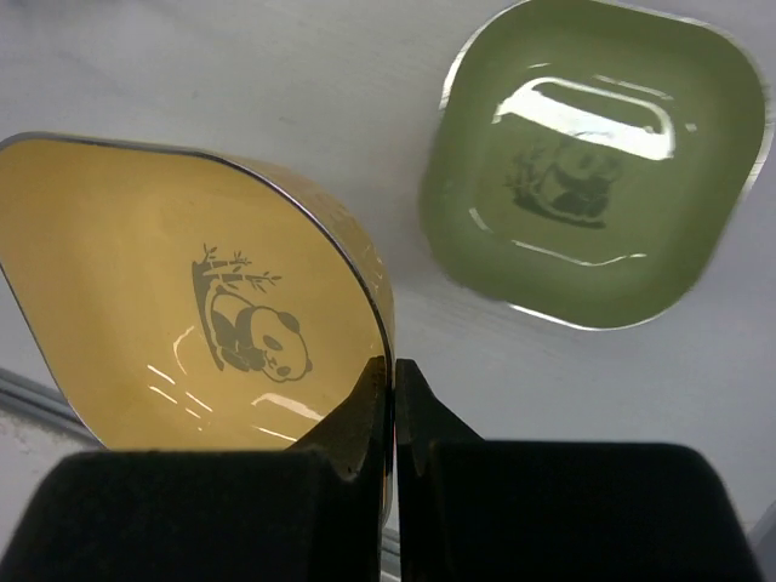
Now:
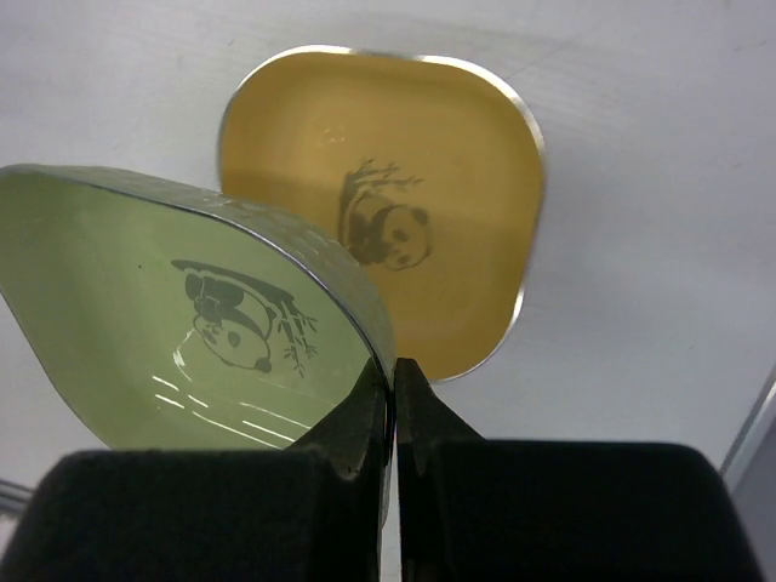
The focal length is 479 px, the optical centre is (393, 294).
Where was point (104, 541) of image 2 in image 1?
on the gripper
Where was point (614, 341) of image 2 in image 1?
[737, 322]
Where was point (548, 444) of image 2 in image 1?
on the gripper
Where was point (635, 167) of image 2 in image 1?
out of view
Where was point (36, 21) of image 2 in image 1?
out of view
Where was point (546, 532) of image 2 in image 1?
on the gripper
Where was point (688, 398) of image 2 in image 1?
out of view
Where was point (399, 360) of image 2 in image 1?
on the gripper
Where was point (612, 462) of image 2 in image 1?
on the gripper
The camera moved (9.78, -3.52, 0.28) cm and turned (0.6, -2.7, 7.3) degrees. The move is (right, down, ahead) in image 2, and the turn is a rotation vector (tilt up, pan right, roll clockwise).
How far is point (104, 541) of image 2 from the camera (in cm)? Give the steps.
Same point in image 1: it moves with the camera, so can't triangulate
Depth ~ 3.0 cm
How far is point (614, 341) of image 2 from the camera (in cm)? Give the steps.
Same point in image 1: (737, 322)
Lens distortion: small
Corrected for the turn = (737, 322) rotated by (-0.6, 2.7, -7.3) degrees = (774, 281)
Shift in x = 774 - 614 = 160 px
Pixels from centre = 774 - 393 = 381 px
Depth = (focal length * move right - pixels from centre * move ahead) / shift = (479 * 9.78 - 381 * 0.28) / 160 = (4684.62 - 106.68) / 160 = 4577.94 / 160 = 28.6 cm
